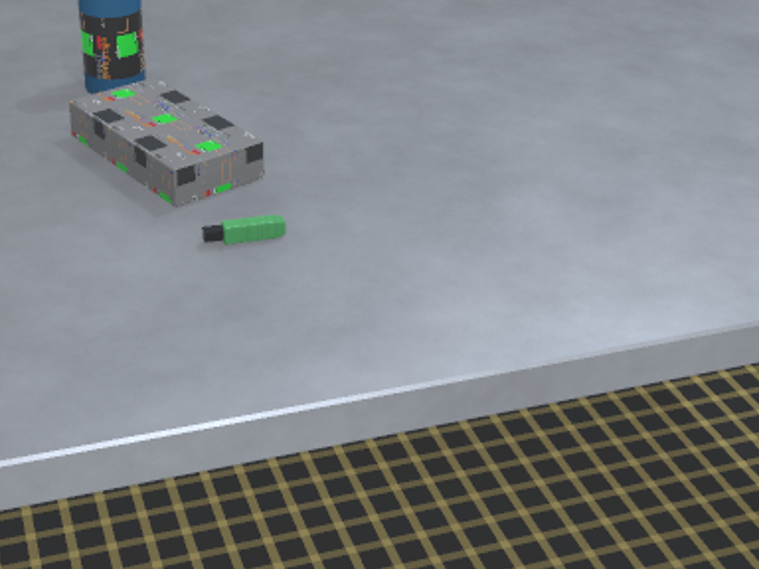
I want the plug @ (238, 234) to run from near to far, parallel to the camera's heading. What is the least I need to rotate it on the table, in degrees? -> 71
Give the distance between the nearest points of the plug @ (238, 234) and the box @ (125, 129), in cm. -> 5
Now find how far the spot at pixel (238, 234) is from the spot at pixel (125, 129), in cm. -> 13
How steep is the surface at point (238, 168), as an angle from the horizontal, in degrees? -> 90
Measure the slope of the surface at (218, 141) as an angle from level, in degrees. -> 0
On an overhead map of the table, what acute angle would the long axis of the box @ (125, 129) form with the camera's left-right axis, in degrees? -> 49
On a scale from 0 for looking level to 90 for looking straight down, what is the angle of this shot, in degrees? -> 32
